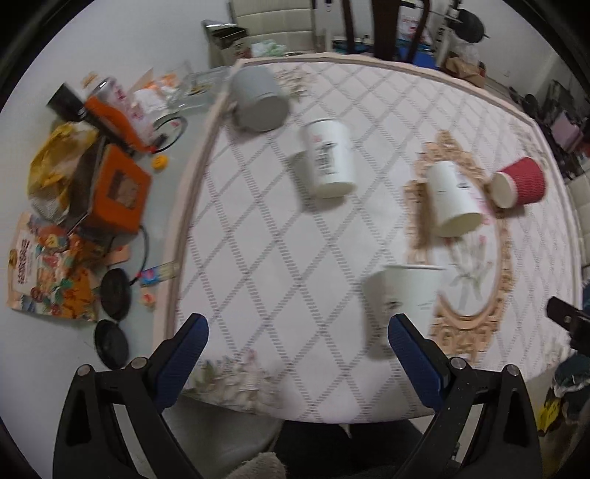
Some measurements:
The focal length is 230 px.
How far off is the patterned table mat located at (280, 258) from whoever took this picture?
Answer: 294 mm
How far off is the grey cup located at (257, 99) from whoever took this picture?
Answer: 285 mm
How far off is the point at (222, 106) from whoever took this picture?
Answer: 379 mm
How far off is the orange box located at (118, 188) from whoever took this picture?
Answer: 270 mm
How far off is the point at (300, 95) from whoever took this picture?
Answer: 365 mm
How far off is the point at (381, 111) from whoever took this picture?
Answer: 339 mm
